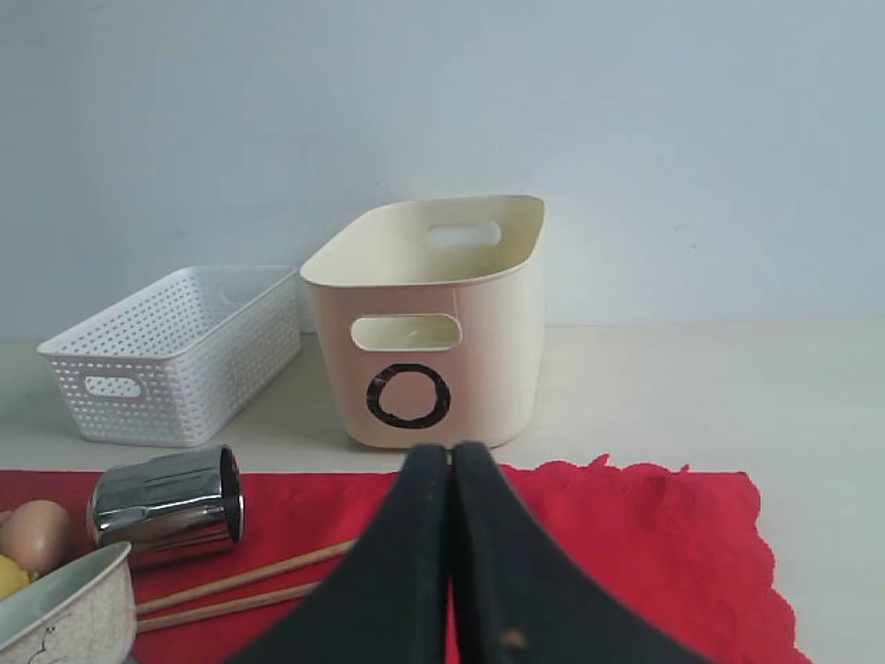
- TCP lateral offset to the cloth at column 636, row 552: right 11.3cm
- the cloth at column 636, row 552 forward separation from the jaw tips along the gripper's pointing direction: 21.6cm
